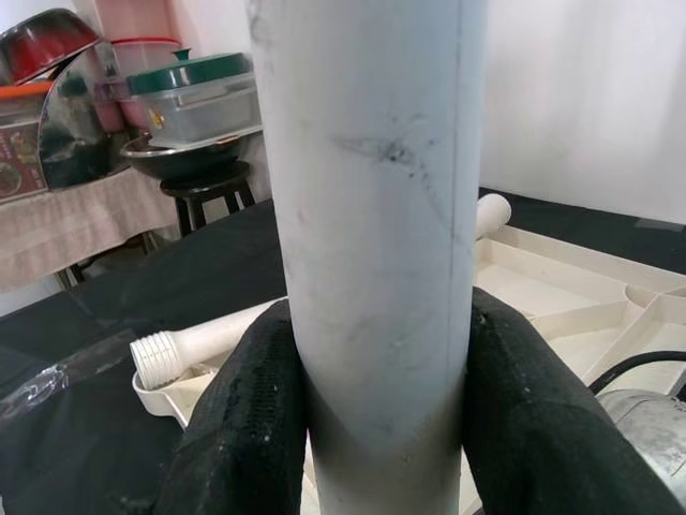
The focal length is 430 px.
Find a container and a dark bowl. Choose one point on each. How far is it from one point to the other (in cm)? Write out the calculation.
Container: at (139, 54), depth ≈ 105.5 cm
Dark bowl: at (161, 163), depth ≈ 95.2 cm
Gap in the image plane ≈ 30.7 cm
Depth gap = 105.5 - 95.2 = 10.3 cm
Total distance = sqrt(gap in the image plane^2 + depth gap^2) = sqrt(30.7^2 + 10.3^2) = 32.4 cm
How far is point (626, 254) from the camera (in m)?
0.545
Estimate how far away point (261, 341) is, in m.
0.073
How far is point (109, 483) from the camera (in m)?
0.342
